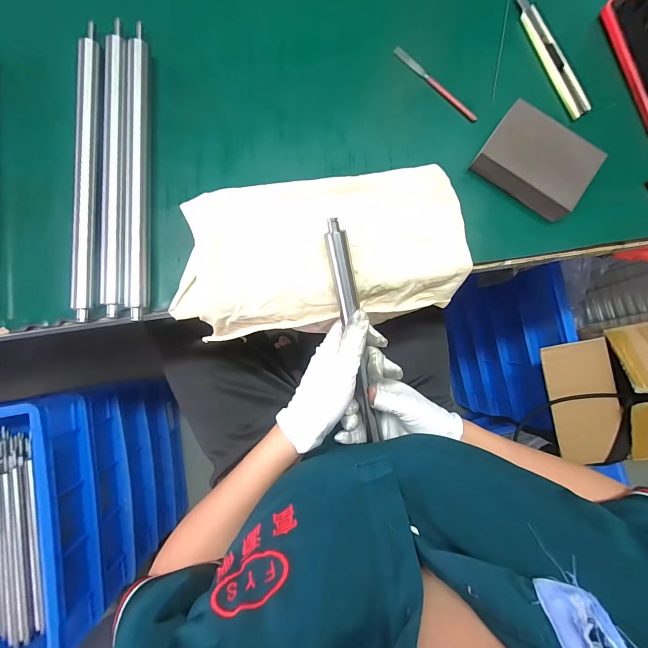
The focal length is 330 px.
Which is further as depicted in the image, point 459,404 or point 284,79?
point 459,404

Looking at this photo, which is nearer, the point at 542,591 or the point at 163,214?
the point at 542,591

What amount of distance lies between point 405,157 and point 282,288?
0.575 ft

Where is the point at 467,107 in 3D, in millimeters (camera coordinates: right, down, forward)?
(138, -208, 313)

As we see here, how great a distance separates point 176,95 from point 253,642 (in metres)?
0.423

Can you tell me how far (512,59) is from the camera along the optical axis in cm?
32.3

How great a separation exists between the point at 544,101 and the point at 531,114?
5.3 cm

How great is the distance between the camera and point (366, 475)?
0.777 ft

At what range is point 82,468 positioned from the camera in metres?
0.577

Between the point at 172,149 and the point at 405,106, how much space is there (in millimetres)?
226

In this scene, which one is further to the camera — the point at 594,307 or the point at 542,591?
the point at 594,307

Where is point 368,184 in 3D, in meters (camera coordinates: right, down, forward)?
(0.040, -0.127, 0.296)

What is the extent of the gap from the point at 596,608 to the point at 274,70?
44.5 centimetres

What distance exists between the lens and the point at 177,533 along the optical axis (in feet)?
1.011

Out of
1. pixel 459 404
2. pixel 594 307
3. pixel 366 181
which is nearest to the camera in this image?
pixel 366 181

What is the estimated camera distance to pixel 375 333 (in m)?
0.310

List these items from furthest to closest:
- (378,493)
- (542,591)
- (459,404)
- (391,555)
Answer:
(459,404), (378,493), (391,555), (542,591)

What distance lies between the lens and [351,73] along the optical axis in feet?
1.052

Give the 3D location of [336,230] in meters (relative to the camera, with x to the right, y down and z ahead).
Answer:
(0.010, -0.077, 0.267)

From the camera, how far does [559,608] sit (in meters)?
0.145

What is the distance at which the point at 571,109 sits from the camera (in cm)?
31.7

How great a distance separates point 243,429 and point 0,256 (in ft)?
1.000

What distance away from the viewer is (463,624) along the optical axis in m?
0.162
